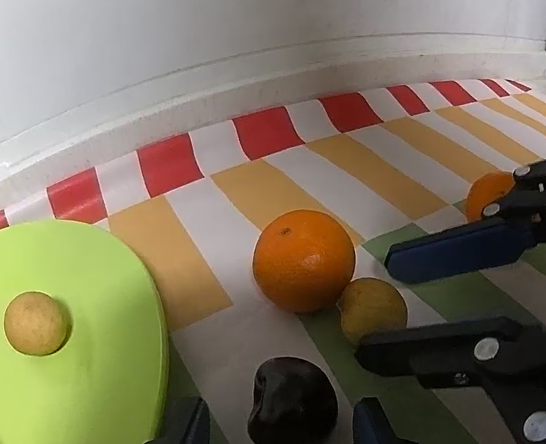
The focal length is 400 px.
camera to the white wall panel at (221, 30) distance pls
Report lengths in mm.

258

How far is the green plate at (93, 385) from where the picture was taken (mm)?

124

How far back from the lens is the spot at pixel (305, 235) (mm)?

148

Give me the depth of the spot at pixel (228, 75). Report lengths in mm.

275

